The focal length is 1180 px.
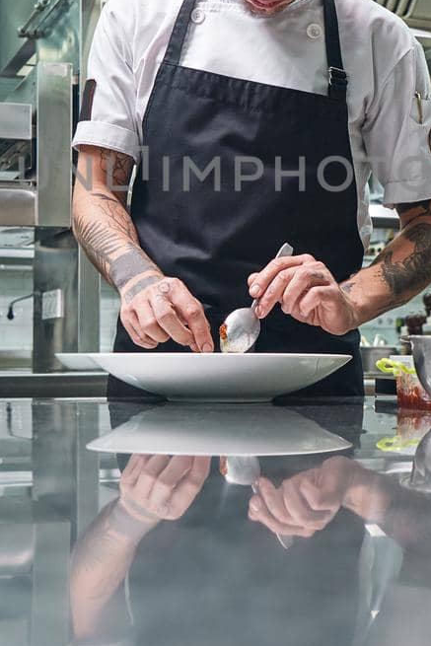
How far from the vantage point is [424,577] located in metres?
0.41

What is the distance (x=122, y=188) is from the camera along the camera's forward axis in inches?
75.3

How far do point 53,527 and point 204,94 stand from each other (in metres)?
1.39

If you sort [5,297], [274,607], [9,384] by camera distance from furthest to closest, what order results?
[5,297]
[9,384]
[274,607]

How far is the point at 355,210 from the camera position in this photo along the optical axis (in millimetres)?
1801

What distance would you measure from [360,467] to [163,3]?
4.26 ft

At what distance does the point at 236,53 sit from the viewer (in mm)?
1867

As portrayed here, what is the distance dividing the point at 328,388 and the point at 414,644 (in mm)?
1437

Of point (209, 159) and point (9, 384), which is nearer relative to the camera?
point (209, 159)

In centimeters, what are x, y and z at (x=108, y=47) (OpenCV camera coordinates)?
(-17, -44, 188)

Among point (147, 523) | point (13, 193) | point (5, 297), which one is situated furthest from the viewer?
point (5, 297)

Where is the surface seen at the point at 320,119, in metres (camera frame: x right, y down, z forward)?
(0.16, -0.32, 1.83)

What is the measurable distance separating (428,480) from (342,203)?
113 cm

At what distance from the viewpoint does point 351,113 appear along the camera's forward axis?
1.87 m

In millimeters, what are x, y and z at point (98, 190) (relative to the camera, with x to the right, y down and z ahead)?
(-182, -205, 1828)

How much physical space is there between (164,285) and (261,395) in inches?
6.8

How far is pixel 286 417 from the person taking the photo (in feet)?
4.05

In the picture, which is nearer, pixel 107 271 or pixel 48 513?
pixel 48 513

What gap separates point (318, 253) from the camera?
5.84ft

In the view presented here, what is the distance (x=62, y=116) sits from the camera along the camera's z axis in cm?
334

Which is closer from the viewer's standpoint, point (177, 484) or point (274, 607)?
point (274, 607)

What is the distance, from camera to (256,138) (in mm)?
1800

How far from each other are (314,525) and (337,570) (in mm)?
102
